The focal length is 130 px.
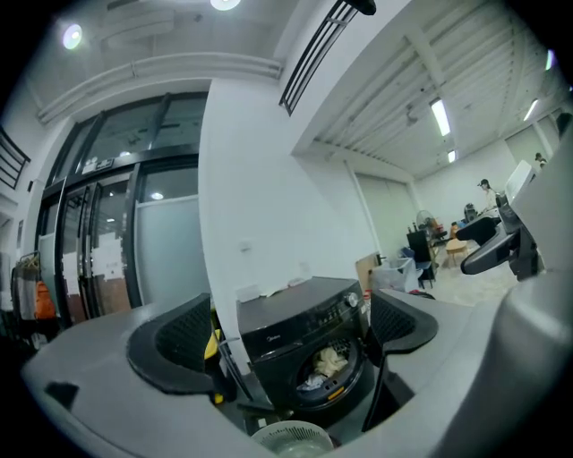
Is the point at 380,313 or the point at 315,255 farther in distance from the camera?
the point at 315,255

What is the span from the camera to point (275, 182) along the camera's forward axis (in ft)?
4.98

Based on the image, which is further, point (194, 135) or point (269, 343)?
point (194, 135)

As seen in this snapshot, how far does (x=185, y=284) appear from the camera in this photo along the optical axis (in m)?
1.18

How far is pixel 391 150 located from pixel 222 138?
3.34m

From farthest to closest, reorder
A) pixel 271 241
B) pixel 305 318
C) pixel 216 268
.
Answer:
pixel 271 241
pixel 216 268
pixel 305 318

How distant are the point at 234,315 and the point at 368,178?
345.4cm

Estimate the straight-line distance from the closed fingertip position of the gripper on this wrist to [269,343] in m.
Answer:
0.46

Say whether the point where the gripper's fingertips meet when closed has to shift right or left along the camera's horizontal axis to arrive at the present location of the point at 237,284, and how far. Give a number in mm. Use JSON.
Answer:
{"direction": "left", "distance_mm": 478}

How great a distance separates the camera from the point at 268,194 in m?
1.45

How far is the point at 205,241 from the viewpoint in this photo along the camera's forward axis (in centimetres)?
107.7

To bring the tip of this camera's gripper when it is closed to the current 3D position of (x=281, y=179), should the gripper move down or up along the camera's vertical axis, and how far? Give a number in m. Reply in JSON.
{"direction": "up", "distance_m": 0.656}

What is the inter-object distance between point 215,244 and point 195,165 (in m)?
1.24

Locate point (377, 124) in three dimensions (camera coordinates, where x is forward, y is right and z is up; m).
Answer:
(1.609, 1.377, 1.668)

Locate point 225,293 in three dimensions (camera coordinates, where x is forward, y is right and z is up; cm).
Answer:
(104.1, -56.4, -55.8)

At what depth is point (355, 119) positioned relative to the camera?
1503 mm

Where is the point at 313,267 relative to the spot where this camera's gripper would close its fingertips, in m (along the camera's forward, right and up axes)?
(1.353, 0.251, -0.375)

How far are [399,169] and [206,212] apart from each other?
202.59 inches

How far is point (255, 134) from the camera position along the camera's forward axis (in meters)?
1.57

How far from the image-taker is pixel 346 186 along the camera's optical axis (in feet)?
6.79

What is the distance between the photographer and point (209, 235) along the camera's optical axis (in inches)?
43.60

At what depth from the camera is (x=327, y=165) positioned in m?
2.00

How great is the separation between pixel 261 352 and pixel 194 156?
6.813ft

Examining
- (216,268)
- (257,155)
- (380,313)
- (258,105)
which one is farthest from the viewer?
(258,105)

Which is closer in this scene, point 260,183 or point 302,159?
point 260,183

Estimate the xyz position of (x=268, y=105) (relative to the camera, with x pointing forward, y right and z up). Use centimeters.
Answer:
(182.3, -38.3, 214.0)

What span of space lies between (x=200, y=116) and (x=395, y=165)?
189.29 inches
